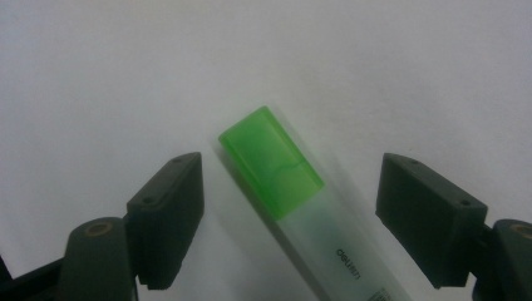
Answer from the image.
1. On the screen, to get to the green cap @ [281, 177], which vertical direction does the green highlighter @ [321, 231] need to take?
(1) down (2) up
2
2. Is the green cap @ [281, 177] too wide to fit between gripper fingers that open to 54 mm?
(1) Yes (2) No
2
